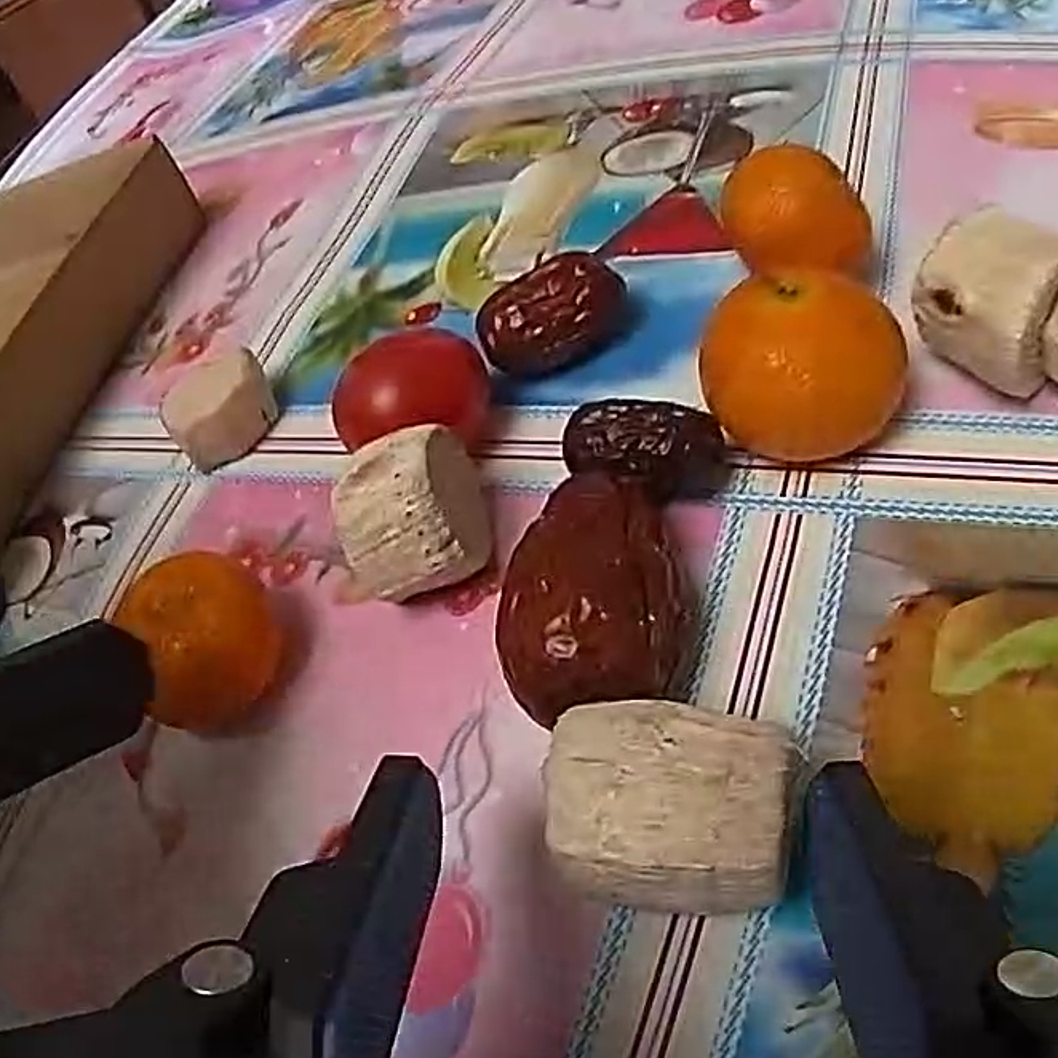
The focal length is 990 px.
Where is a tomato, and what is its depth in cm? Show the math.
Location: (409, 385)
Opposite edges: (334, 387), (492, 385)
Apparent span = √((492 - 334)² + (387 - 385)²) = 158 px
Physical span ≈ 3.1 cm
Depth = focal length · physical span / apparent span = 990 · 3.1 / 158 = 19.4 cm
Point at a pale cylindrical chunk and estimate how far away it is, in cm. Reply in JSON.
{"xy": [670, 804], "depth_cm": 11.9}
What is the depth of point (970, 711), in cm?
13.6
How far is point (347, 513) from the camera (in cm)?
16.0
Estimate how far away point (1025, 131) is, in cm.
21.1
